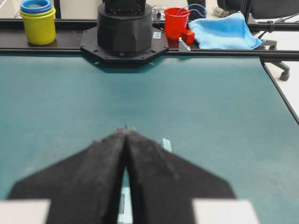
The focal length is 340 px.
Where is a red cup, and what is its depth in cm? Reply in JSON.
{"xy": [176, 22], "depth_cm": 79.2}
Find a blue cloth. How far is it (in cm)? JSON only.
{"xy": [225, 31], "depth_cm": 86.0}
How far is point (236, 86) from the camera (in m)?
0.68
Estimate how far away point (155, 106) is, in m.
0.61
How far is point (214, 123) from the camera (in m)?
0.58
